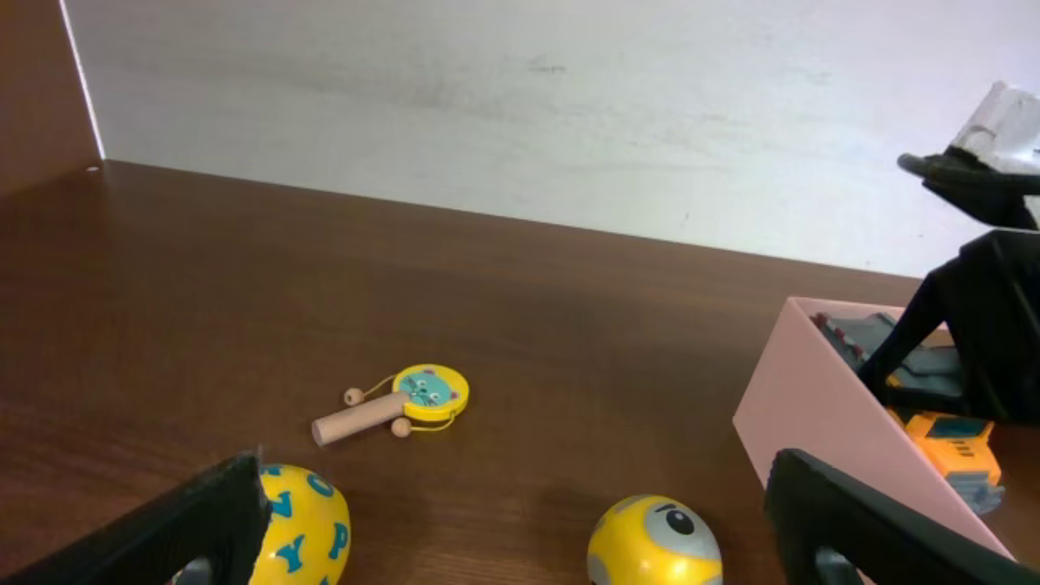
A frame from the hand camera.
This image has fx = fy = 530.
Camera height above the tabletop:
24.8 centimetres.
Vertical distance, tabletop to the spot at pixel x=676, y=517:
5.8 centimetres.
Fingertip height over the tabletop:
17.0 centimetres.
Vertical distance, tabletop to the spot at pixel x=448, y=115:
10.8 centimetres.
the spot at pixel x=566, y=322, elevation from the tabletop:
0.0 centimetres.
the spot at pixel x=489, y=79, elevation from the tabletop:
15.1 centimetres.
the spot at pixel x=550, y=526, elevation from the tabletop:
0.0 centimetres.
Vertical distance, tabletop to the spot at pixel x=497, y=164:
6.2 centimetres.
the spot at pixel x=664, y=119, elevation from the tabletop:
13.6 centimetres.
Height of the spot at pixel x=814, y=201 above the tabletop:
7.4 centimetres.
